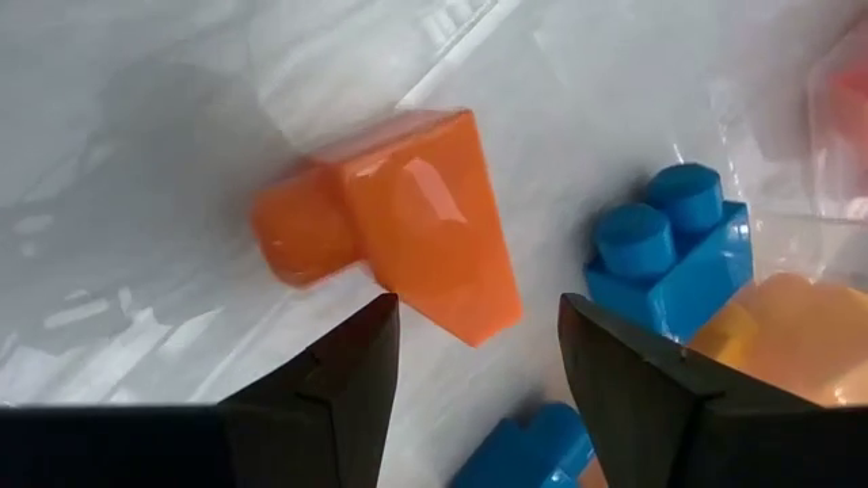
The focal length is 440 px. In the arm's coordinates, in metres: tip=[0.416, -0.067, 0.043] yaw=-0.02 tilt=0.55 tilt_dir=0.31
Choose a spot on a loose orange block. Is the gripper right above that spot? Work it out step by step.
Loose orange block: at (407, 224)
Spot straight below the gripper: (457, 308)
Error right in the image ~ -0.014 m
Error up in the image ~ 0.024 m
Image right, in the arm's axes = (cos(yaw), sin(yaw)) = (cos(-0.02), sin(-0.02)) = (1.000, -0.020)
Image up, in the arm's axes = (-sin(yaw), cos(yaw)) = (0.020, 1.000)
Move = error right * image right + error up * image up = -0.014 * (1.000, -0.020) + 0.024 * (0.020, 1.000) = (-0.014, 0.024) m
New position = tip + move = (0.416, -0.067) + (-0.014, 0.024) = (0.402, -0.043) m
Length of the move = sqrt((-0.014)**2 + 0.024**2) = 0.028 m
Lined up (within 0.02 m)? 0.028 >= 0.02, so no
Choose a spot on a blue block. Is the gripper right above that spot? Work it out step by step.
Blue block: at (672, 265)
Spot straight below the gripper: (457, 308)
Error right in the image ~ 0.098 m
Error up in the image ~ 0.000 m
Image right, in the arm's axes = (cos(yaw), sin(yaw)) = (cos(-0.02), sin(-0.02)) = (1.000, -0.020)
Image up, in the arm's axes = (-sin(yaw), cos(yaw)) = (0.020, 1.000)
Move = error right * image right + error up * image up = 0.098 * (1.000, -0.020) + 0.000 * (0.020, 1.000) = (0.098, -0.002) m
New position = tip + move = (0.416, -0.067) + (0.098, -0.002) = (0.514, -0.069) m
Length of the move = sqrt(0.098**2 + (-0.002)**2) = 0.098 m
Lined up (within 0.02 m)? 0.098 >= 0.02, so no
